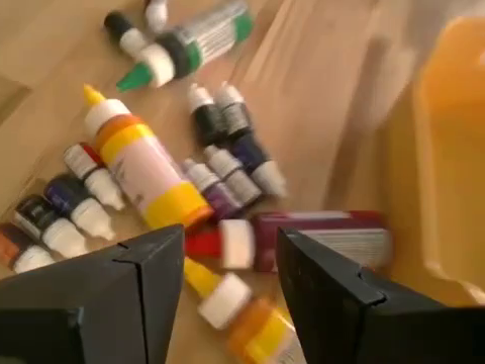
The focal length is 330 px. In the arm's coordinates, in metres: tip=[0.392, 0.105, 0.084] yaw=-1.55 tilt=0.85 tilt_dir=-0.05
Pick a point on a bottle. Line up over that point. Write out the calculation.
Bottle: at (167, 198)
Spot straight below the gripper: (211, 284)
Gap right in the picture ≈ -0.025 m
Gap up in the picture ≈ 0.041 m
Picture right, in the arm's axes = (cos(yaw), sin(yaw)) = (cos(-1.55), sin(-1.55)) = (0.021, -1.000)
Picture up, in the arm's axes = (-sin(yaw), cos(yaw)) = (1.000, 0.021)
Move = gap right × picture right + gap up × picture up = -0.025 × (0.021, -1.000) + 0.041 × (1.000, 0.021) = (0.040, 0.026) m
Target = tip + move = (0.392, 0.105) + (0.040, 0.026) = (0.432, 0.131) m
Distance to move = √(0.040² + 0.026²) = 0.048 m
Lined up before moving (within 0.02 m)? 0.048 ≥ 0.02, so no
